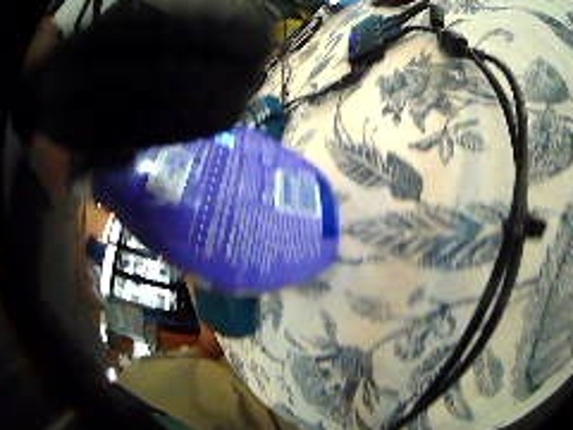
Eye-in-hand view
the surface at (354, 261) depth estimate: 114 mm
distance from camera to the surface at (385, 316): 89 mm
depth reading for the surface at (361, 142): 123 mm
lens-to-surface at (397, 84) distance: 98 mm
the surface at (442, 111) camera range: 69 mm
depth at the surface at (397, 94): 97 mm
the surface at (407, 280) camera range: 82 mm
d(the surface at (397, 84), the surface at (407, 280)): 141 mm
